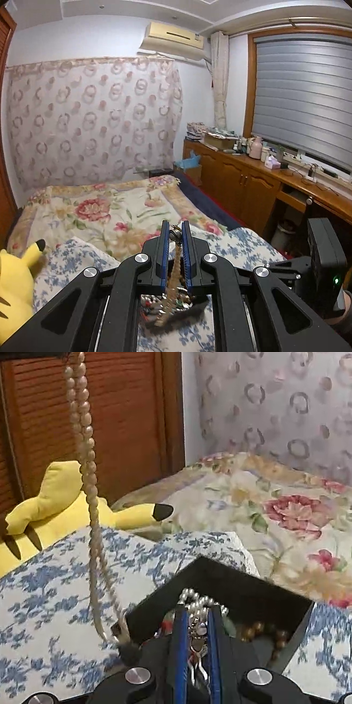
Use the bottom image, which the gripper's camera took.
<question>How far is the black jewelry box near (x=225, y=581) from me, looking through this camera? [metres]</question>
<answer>0.309 m</answer>
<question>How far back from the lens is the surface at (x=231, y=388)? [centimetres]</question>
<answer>204.4 cm</answer>
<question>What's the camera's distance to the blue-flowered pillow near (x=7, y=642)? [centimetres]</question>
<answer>30.3 cm</answer>
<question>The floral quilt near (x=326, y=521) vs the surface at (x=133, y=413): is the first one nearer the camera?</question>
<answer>yes</answer>
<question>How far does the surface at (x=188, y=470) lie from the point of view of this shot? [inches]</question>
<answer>54.9 in</answer>
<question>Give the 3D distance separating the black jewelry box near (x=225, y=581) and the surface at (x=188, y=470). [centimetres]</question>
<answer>113.0 cm</answer>
